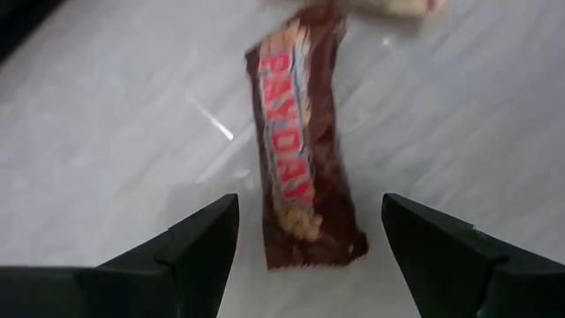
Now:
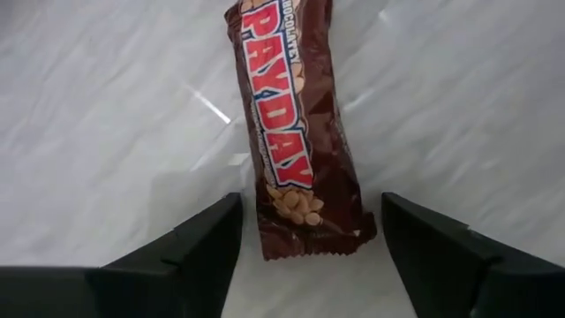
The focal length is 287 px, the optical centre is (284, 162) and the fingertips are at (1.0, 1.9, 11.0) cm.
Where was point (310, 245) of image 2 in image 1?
[309, 258]
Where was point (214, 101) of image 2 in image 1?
[229, 125]
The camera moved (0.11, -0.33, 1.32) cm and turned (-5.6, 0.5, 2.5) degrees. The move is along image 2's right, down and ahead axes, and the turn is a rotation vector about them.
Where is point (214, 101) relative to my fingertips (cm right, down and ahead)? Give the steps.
Match in image 1: (229, 125)
Lens distortion: small
Without the rotation = (229, 125) rotated by (5.6, -0.5, -2.5) degrees = (223, 99)
Parallax in x = 223 - 214 = 9 px, too small to triangulate
Depth by eye ≈ 9.6 cm
Right of the camera = (x - centre x) * depth / focal length = (214 - 284) * 9.6 / 287 = -2.3 cm
Down from the camera = (y - centre y) * depth / focal length = (101 - 162) * 9.6 / 287 = -2.0 cm
Offset = (right, down, depth) - fingertips = (-2.3, -2.0, 9.6) - (1.0, 1.9, 11.0) = (-3.3, -3.9, -1.4) cm
Is that point where the fingertips would close? no
